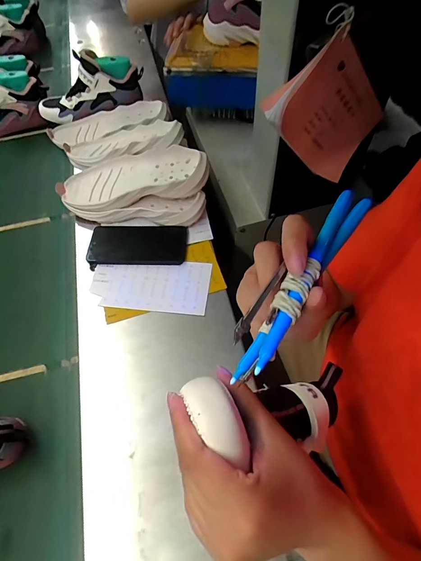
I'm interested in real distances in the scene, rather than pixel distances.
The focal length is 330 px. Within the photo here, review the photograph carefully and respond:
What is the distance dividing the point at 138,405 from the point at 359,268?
330 mm

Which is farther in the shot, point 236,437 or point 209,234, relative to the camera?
point 209,234

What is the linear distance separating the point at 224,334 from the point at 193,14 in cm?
66.9

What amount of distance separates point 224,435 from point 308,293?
10.1cm

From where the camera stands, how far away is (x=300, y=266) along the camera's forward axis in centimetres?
20.1

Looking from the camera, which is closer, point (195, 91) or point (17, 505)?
point (17, 505)

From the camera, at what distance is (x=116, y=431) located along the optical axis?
0.418 m

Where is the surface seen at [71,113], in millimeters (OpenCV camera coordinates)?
(-301, -363, 705)

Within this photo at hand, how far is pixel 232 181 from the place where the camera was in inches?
28.33

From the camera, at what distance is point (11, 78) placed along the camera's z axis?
0.697 metres

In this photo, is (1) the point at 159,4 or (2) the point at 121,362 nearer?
(2) the point at 121,362

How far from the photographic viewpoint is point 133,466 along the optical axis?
1.305 feet

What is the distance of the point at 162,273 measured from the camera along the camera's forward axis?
0.534 meters

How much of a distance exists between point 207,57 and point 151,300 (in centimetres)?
51.8

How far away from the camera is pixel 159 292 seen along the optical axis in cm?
51.4

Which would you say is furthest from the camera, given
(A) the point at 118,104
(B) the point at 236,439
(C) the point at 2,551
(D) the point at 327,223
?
(A) the point at 118,104

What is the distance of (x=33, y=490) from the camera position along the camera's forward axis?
41.9cm

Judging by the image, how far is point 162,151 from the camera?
560 mm

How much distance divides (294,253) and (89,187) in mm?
506

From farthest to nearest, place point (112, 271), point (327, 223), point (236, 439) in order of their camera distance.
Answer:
1. point (112, 271)
2. point (327, 223)
3. point (236, 439)

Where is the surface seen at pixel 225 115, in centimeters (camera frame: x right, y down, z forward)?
(3.5, -39.7, 78.2)

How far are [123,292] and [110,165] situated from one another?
0.243m

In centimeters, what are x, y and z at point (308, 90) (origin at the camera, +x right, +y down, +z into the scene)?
(12.3, -23.8, 40.6)
